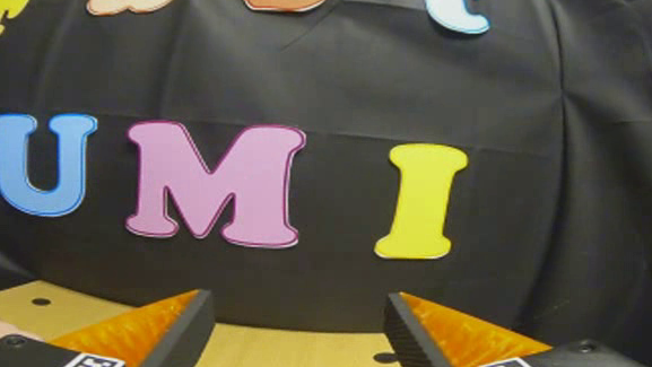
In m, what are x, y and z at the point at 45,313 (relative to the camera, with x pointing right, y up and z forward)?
(-0.650, -0.357, 0.523)

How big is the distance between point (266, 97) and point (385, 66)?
0.851ft

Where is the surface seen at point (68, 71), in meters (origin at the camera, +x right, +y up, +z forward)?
(-0.605, 0.304, 0.586)

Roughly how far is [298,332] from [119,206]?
542 millimetres

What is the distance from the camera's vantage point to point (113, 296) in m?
0.685

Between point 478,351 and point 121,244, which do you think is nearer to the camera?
point 478,351

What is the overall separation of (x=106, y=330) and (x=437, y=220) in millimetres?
690

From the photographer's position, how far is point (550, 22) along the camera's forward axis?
67.9 centimetres

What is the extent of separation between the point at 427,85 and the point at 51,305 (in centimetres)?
105.8

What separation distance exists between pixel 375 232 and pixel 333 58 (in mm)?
415

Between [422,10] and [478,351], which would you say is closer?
[478,351]

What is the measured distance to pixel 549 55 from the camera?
68.7 cm

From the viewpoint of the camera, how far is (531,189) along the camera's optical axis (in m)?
0.713

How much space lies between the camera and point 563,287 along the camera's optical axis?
69.4 cm

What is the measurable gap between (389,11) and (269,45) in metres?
0.282

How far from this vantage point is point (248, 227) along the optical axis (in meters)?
0.679

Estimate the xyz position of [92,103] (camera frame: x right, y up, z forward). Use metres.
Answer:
(-0.535, 0.211, 0.627)

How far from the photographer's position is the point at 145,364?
2.95 inches

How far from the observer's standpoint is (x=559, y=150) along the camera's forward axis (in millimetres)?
712

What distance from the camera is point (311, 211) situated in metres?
0.686

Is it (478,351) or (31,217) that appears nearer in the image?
(478,351)
